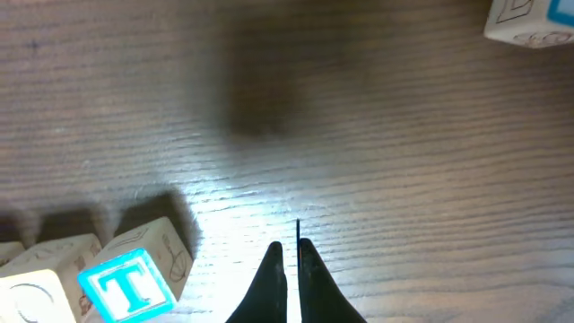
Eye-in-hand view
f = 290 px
Query: Calculate the distance from the point at <221, 18> to the blue-edged block seen at <529, 21>. Answer in cm. Answer in a sentence.
Result: In the real scene, the point at <221, 18> and the blue-edged block seen at <529, 21> are separated by 12.2 cm, point to point.
Query: In this picture, how far from the camera is the point at <142, 62>? Answer in cm. Answer in a sentence.
Result: The z-distance from the camera to the point at <142, 62> is 12.6 cm.
Query: If I'm looking through this camera, how far away is the blue-edged block seen at <529, 21>? Answer in cm. Answer in a sentence.
Result: The blue-edged block seen at <529, 21> sits 11.1 cm from the camera.
